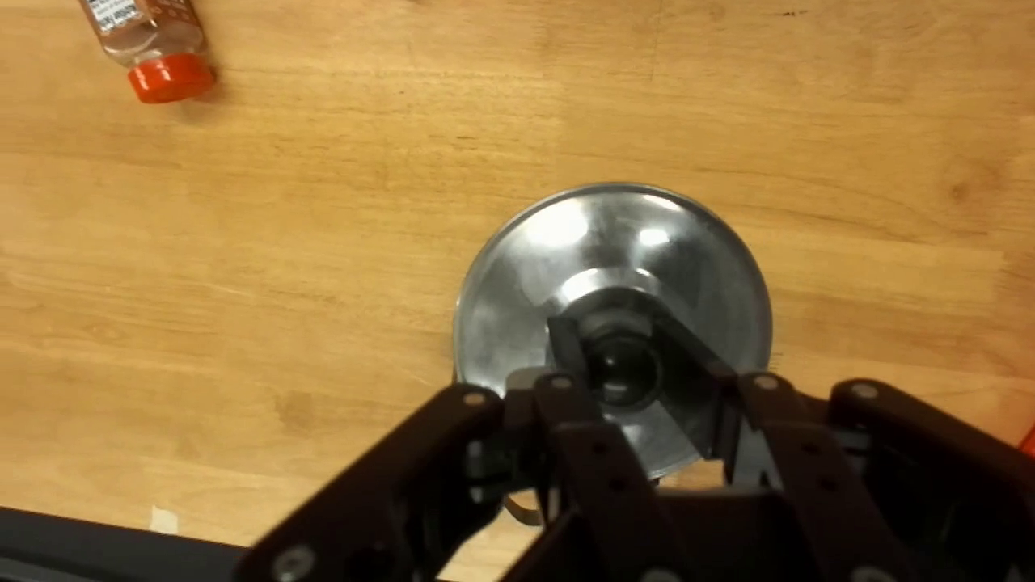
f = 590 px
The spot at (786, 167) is 0.0 inches above the work surface.
